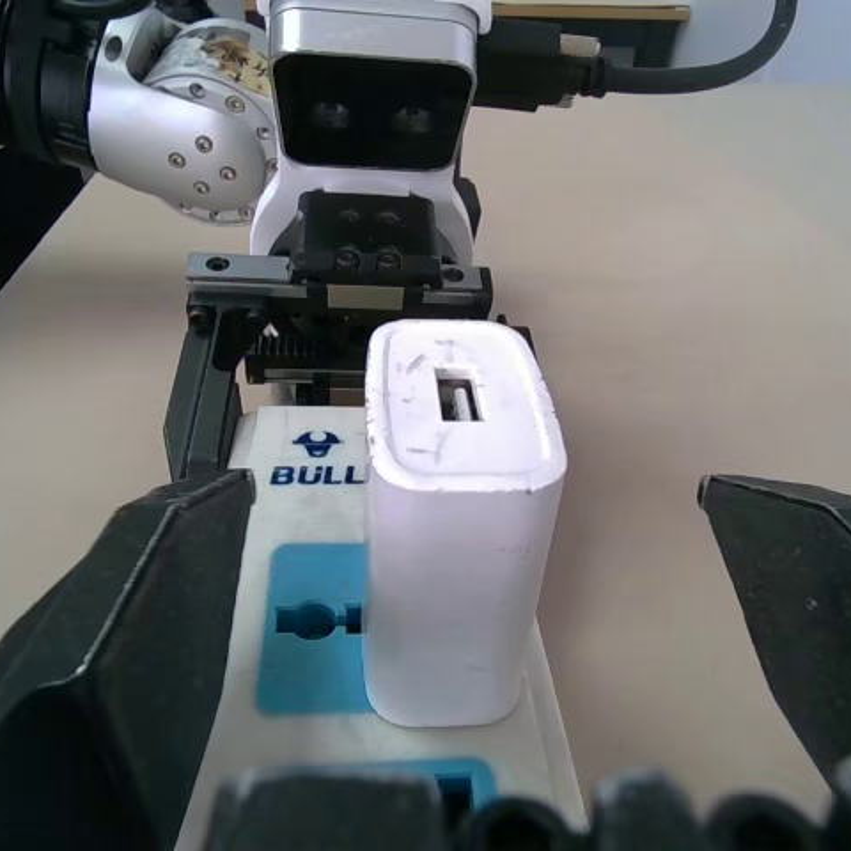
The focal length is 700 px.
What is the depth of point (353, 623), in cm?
12.0
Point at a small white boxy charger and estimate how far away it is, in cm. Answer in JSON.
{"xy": [463, 429], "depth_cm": 9.5}
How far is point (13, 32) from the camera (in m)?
0.22
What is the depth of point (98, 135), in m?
0.23
